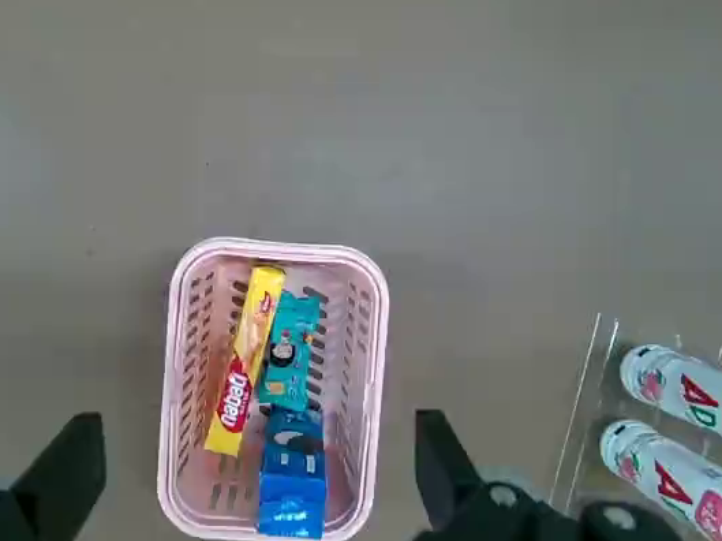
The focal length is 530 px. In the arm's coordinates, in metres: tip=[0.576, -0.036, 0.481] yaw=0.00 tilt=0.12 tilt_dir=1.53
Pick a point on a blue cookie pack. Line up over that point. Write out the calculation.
Blue cookie pack: at (292, 489)
Spot straight below the gripper: (285, 281)
Error right in the picture ≈ 0.007 m
Error up in the picture ≈ -0.171 m
Picture right, in the arm's axes = (cos(yaw), sin(yaw)) = (cos(0.00), sin(0.00)) = (1.000, 0.000)
Picture up, in the arm's axes = (-sin(yaw), cos(yaw)) = (0.000, 1.000)
Move = error right × picture right + error up × picture up = 0.007 × (1.000, 0.000) + (-0.171) × (0.000, 1.000) = (0.007, -0.171) m
Target = tip + move = (0.576, -0.036) + (0.007, -0.171) = (0.583, -0.207) m
Length of the move = √(0.007² + (-0.171)²) = 0.171 m
Lined up before moving (within 0.02 m)? 0.171 ≥ 0.02, so no
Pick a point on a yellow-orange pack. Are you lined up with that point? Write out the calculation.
Yellow-orange pack: at (239, 373)
Spot straight below the gripper: (285, 281)
Error right in the picture ≈ -0.046 m
Error up in the picture ≈ -0.092 m
Picture right, in the arm's axes = (cos(yaw), sin(yaw)) = (cos(0.00), sin(0.00)) = (1.000, 0.000)
Picture up, in the arm's axes = (-sin(yaw), cos(yaw)) = (0.000, 1.000)
Move = error right × picture right + error up × picture up = -0.046 × (1.000, 0.000) + (-0.092) × (0.000, 1.000) = (-0.046, -0.092) m
Target = tip + move = (0.576, -0.036) + (-0.046, -0.092) = (0.530, -0.128) m
Length of the move = √((-0.046)² + (-0.092)²) = 0.103 m
Lined up (within 0.02 m)? 0.103 ≥ 0.02, so no
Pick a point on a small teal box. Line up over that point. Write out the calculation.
Small teal box: at (290, 361)
Spot straight below the gripper: (285, 281)
Error right in the picture ≈ 0.004 m
Error up in the picture ≈ -0.095 m
Picture right, in the arm's axes = (cos(yaw), sin(yaw)) = (cos(0.00), sin(0.00)) = (1.000, 0.000)
Picture up, in the arm's axes = (-sin(yaw), cos(yaw)) = (0.000, 1.000)
Move = error right × picture right + error up × picture up = 0.004 × (1.000, 0.000) + (-0.095) × (0.000, 1.000) = (0.004, -0.095) m
Target = tip + move = (0.576, -0.036) + (0.004, -0.095) = (0.580, -0.131) m
Length of the move = √(0.004² + (-0.095)²) = 0.095 m
Lined up before moving (within 0.02 m)? 0.095 ≥ 0.02, so no
